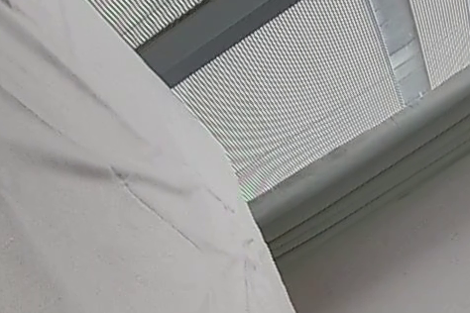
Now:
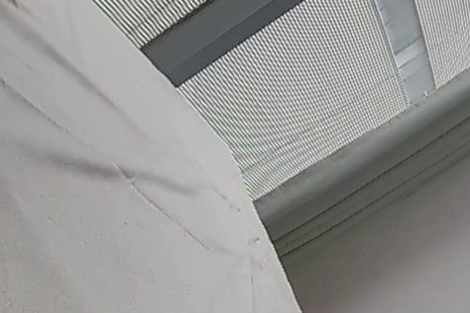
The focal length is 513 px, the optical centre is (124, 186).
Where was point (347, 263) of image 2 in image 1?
[340, 265]
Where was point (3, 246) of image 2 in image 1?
out of view
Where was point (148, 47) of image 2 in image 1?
[143, 48]
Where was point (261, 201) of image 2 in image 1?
[255, 202]
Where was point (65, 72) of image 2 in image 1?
[59, 74]
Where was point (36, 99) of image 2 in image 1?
[29, 101]
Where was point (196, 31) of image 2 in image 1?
[191, 32]
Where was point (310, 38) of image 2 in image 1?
[305, 39]
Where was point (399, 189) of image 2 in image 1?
[393, 191]
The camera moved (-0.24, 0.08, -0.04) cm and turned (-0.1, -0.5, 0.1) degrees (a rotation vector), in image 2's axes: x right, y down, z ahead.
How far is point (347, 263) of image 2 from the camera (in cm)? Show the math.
In image 1: (340, 265)
Lens distortion: too large to triangulate
Depth ≈ 198.7 cm
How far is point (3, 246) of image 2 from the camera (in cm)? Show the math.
In image 1: out of view, so can't triangulate
Depth ≈ 36.6 cm
